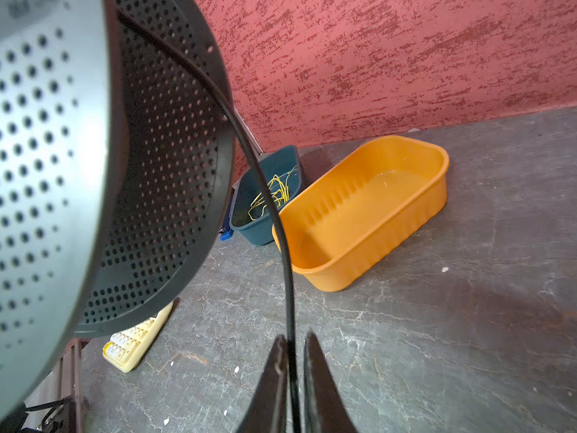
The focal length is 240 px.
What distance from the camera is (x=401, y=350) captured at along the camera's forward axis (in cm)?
24.4

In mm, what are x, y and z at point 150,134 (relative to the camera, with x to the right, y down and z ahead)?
(-63, -35, 111)

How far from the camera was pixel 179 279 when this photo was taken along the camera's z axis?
12.2 cm

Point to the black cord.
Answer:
(273, 210)

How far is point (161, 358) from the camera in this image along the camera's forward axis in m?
0.42

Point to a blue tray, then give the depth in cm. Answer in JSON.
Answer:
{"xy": [257, 231], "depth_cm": 45.2}

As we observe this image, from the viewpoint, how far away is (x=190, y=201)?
114 millimetres

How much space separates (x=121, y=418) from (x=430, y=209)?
1.745 feet

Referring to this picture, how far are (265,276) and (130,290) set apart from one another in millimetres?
309

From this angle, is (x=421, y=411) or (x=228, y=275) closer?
(x=421, y=411)

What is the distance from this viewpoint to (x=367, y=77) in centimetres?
48.4

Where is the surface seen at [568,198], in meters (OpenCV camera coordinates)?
(0.296, -0.018, 0.252)

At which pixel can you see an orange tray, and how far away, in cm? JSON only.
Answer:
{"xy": [399, 231], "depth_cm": 30.2}

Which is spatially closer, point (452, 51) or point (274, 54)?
point (452, 51)

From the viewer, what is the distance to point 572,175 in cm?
26.5

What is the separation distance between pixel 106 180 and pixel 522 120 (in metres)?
0.50

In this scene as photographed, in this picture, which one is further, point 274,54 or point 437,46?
point 274,54

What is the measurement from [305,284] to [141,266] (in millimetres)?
272

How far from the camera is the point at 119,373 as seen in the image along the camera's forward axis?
18.03 inches

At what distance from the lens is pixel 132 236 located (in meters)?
0.12
